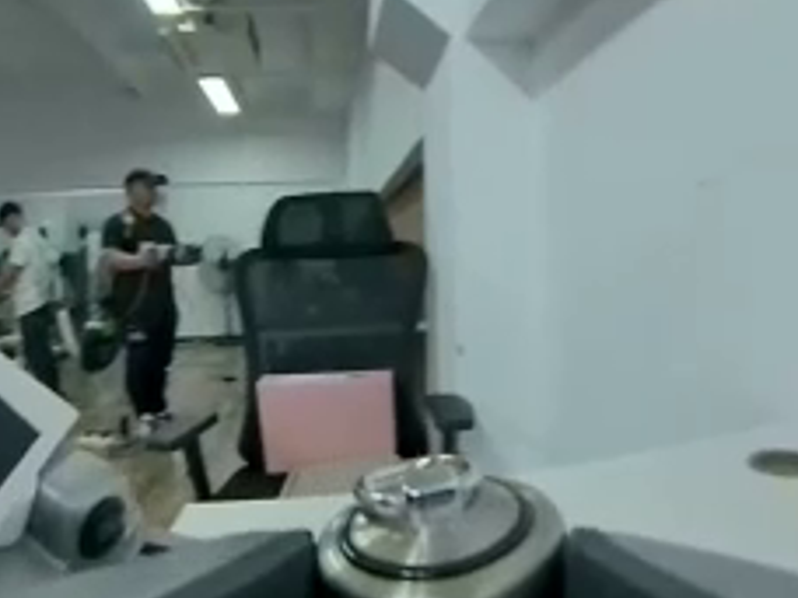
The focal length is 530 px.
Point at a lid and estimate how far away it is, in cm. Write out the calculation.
Location: (428, 519)
Endpoints: (339, 529), (530, 508)
Size in pixels = sqrt((530 - 339)**2 + (529 - 508)**2) = 192 px
True size ~ 3.8 cm
Depth = focal length * true size / size in pixels = 530 * 3.8 / 192 = 10.5 cm
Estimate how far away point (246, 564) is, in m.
0.08
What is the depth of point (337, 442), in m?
1.24
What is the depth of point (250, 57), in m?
4.39
